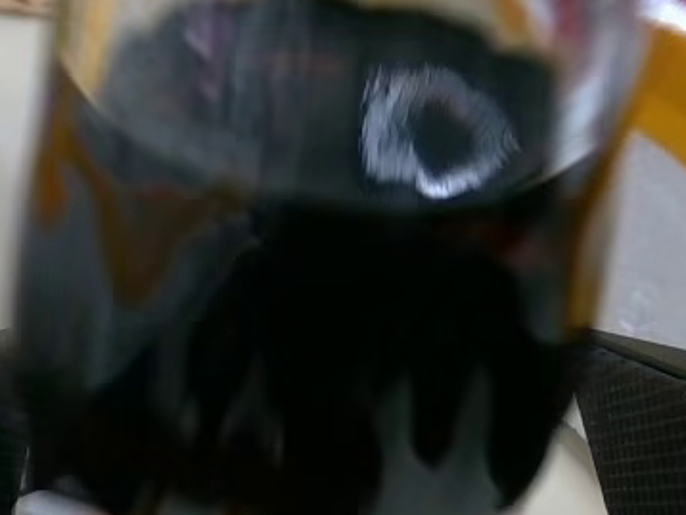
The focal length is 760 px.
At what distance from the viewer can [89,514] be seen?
67 millimetres

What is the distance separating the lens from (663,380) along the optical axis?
8.3 centimetres

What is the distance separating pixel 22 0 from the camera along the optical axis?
0.967ft

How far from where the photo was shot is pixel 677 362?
0.09m

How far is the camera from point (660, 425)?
8.3 cm

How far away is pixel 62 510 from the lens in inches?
2.69

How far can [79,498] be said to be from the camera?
67mm
